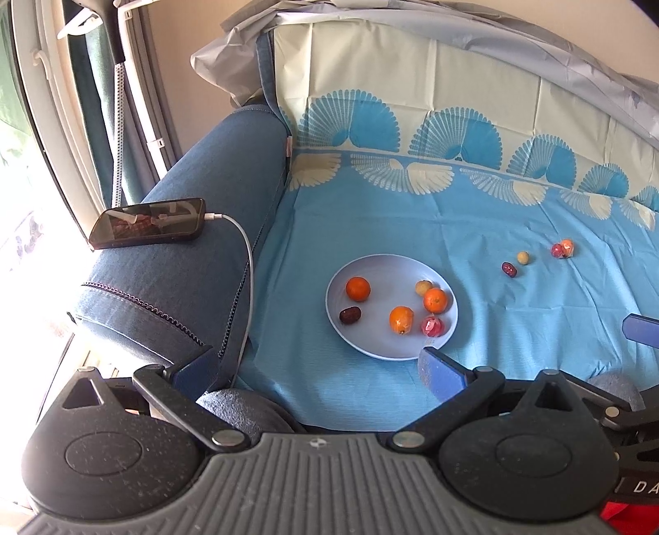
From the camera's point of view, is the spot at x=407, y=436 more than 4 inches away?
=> no
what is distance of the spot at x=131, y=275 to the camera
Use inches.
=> Looks like 11.5 inches.
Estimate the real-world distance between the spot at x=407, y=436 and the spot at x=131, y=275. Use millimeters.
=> approx 326 millimeters
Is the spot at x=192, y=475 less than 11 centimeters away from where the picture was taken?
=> yes
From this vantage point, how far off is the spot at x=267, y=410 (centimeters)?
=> Looks like 32.1 centimeters.
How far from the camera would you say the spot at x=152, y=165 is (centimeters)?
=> Looks like 83.8 centimeters.
